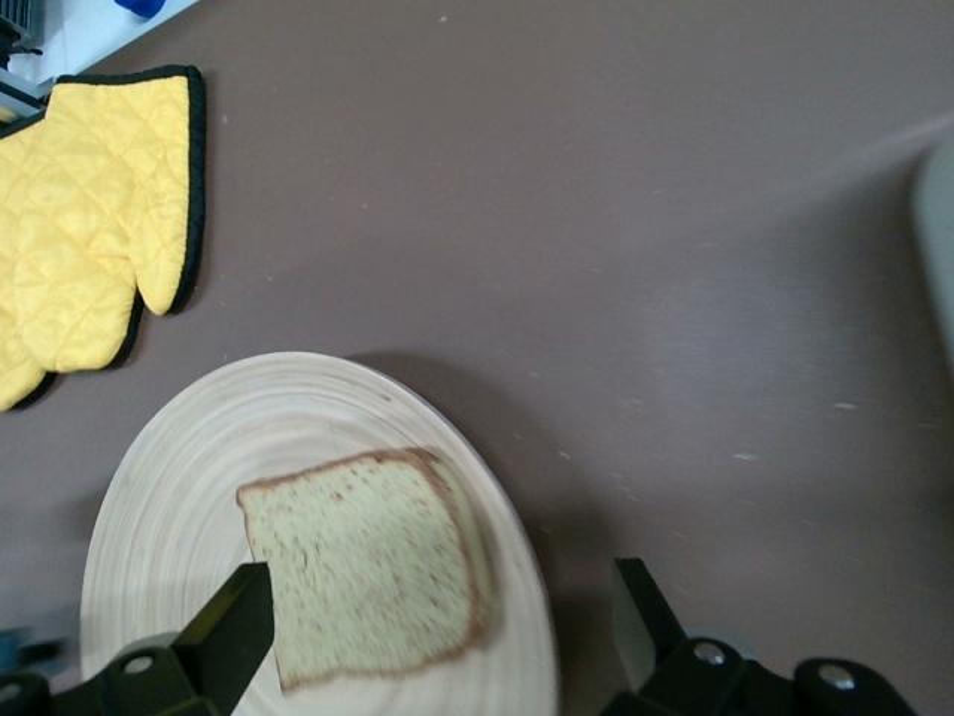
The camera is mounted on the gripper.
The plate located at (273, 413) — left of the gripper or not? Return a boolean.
True
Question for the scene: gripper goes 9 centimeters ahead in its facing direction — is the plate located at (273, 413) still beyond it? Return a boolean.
True
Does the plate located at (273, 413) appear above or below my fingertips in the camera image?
Above
